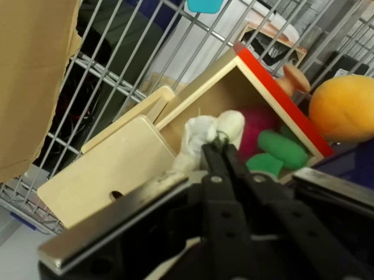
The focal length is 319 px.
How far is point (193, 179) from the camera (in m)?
0.152
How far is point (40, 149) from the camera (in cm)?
47.2
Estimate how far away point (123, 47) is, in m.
0.397
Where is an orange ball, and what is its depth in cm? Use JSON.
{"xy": [349, 109], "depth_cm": 27.8}
